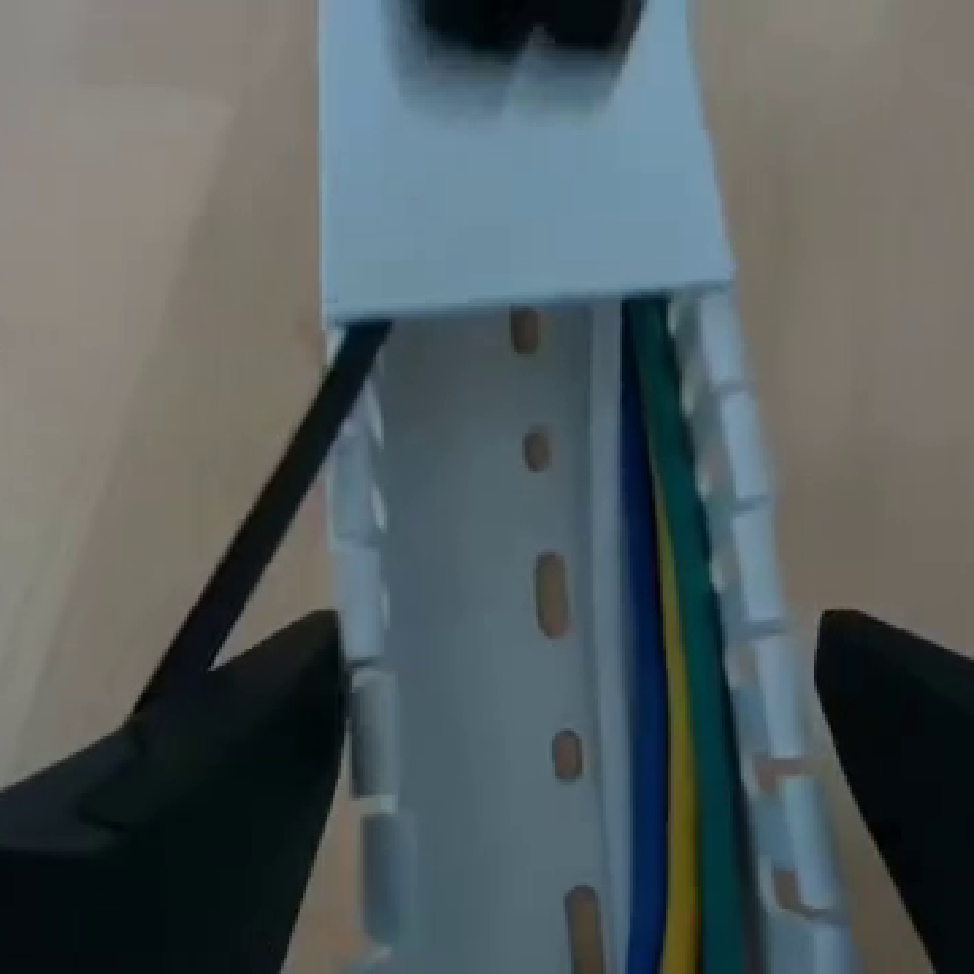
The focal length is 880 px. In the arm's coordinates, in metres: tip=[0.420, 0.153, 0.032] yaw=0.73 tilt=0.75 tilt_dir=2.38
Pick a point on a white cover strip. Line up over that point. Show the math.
White cover strip: pixel (512, 177)
Where the gripper would land: (599, 680)
Gap right in the image ≈ -0.009 m
Gap up in the image ≈ 0.053 m
Image right, in the arm's axes = (cos(yaw), sin(yaw)) = (cos(0.73), sin(0.73)) = (0.745, 0.667)
Image up, in the arm's axes = (-sin(yaw), cos(yaw)) = (-0.667, 0.745)
Move = gap right * image right + gap up * image up = -0.009 * (0.745, 0.667) + 0.053 * (-0.667, 0.745) = (-0.042, 0.033) m
New position = tip + move = (0.420, 0.153) + (-0.042, 0.033) = (0.378, 0.186) m
Length of the move = sqrt((-0.042)^2 + 0.033^2) = 0.053 m
Lined up before the move (within 0.02 m)? 0.053 >= 0.02, so no
